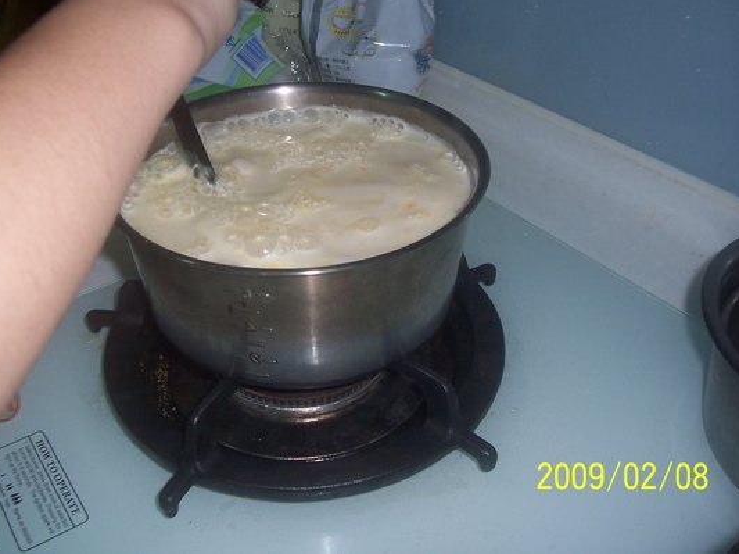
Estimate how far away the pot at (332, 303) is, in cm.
47.9
